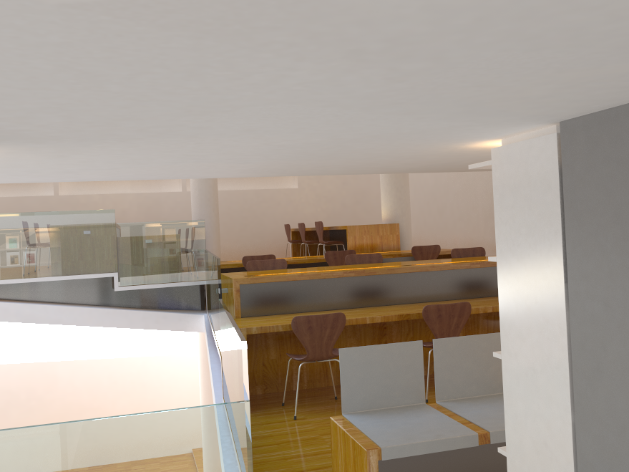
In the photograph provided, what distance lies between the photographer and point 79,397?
11.1 meters

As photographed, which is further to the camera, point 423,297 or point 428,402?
point 423,297

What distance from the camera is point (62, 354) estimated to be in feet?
36.5

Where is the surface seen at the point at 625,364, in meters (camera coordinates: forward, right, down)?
(1.62, 0.78, 0.32)

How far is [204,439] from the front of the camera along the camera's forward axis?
115 inches

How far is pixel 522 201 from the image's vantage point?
200cm

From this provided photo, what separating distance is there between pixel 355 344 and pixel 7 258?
173 inches

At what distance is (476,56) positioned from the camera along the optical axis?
3.40 ft

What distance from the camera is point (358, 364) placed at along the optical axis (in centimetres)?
324

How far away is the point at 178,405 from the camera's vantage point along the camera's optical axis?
37.9 ft

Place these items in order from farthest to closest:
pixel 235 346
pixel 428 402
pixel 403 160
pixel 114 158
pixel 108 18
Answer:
1. pixel 428 402
2. pixel 235 346
3. pixel 403 160
4. pixel 114 158
5. pixel 108 18

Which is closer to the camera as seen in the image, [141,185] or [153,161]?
[153,161]

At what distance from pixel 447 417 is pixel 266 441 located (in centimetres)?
129

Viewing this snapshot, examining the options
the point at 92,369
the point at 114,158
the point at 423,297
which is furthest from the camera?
the point at 92,369

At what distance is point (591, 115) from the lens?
1680 mm

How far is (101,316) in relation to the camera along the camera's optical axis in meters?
7.57

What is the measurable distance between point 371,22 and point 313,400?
4.22 metres

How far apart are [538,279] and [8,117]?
1.51 metres

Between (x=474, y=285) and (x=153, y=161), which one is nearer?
(x=153, y=161)

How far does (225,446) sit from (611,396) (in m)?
1.83

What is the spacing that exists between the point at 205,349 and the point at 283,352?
16.6ft

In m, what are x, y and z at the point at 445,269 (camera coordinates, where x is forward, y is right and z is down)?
(5.50, 1.13, 0.29)

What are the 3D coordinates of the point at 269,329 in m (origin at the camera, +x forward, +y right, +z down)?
(4.53, -0.32, 0.67)
